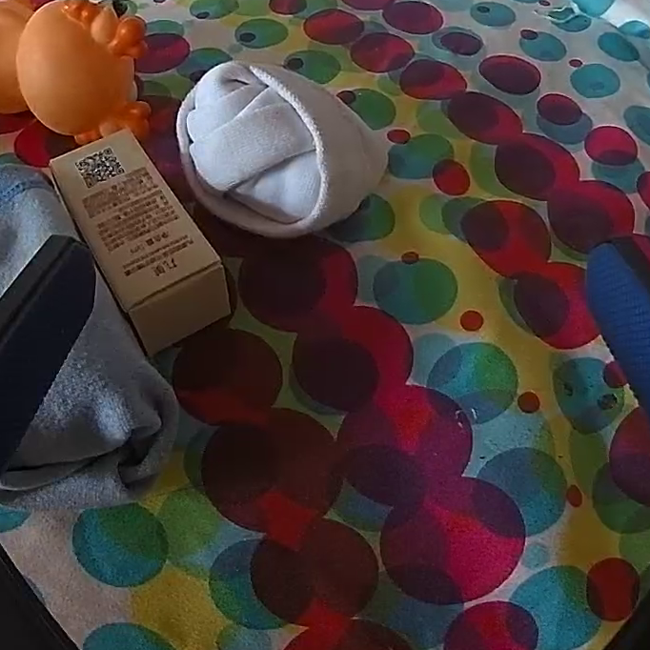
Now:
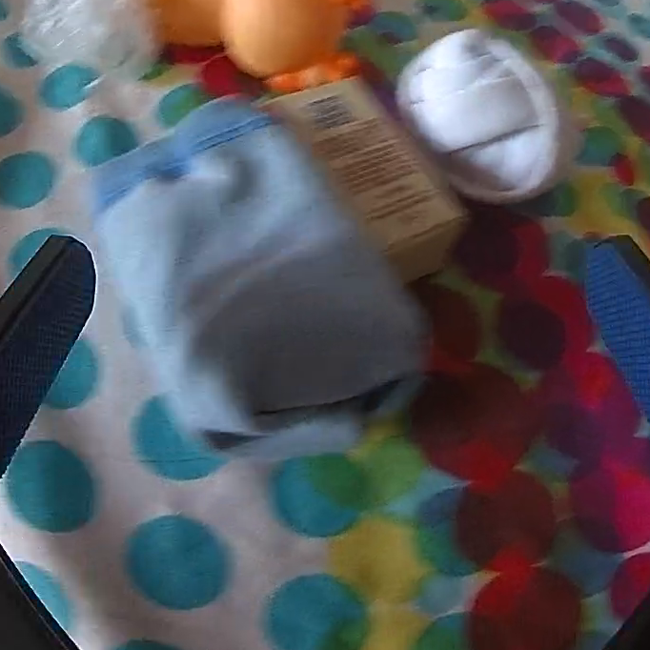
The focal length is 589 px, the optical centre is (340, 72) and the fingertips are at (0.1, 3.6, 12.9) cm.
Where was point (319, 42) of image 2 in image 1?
[107, 95]
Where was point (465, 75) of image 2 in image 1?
[224, 110]
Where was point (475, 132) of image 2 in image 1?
[240, 169]
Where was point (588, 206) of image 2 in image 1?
[406, 224]
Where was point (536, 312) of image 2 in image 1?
[343, 348]
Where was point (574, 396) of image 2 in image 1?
[388, 437]
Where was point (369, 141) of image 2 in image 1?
[134, 192]
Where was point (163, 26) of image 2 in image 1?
out of view
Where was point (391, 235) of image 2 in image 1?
[145, 288]
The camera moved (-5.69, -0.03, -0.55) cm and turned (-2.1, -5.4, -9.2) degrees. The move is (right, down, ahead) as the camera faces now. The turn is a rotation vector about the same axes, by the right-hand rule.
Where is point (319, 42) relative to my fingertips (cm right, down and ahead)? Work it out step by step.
In image 1: (107, 95)
Lens distortion: too large to triangulate
Depth ≈ 20.8 cm
Right of the camera = (x - centre x) · depth / focal length = (319 - 340) · 20.8 / 589 = -0.7 cm
Down from the camera = (y - centre y) · depth / focal length = (42 - 72) · 20.8 / 589 = -1.1 cm
Offset = (right, down, depth) - fingertips = (-0.7, -1.1, 20.8) - (0.1, 3.6, 12.9) = (-0.8, -4.7, 7.9) cm
Between the fingers? no
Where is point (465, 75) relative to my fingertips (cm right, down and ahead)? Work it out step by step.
In image 1: (224, 110)
Lens distortion: small
With the camera's turn undone = (224, 110) rotated by (2.1, 5.4, 9.2) degrees = (278, 74)
Shift in x = 278 - 465 = -187 px
Pixels from centre = 278 - 340 = -62 px
Depth = (focal length · move right - pixels from centre · move ahead) / shift = (589 · (-5.69) - (-62) · (-0.55)) / (-187) = (-3351.41 - 34.1) / (-187) = -3385.51 / (-187) = 18.1 cm
Right of the camera = (x - centre x) · depth / focal length = (465 - 340) · 18.1 / 589 = 3.8 cm
Down from the camera = (y - centre y) · depth / focal length = (75 - 72) · 18.1 / 589 = 0.1 cm
Offset = (right, down, depth) - fingertips = (3.8, 0.1, 18.1) - (0.1, 3.6, 12.9) = (3.7, -3.5, 5.2) cm
Between the fingers? no
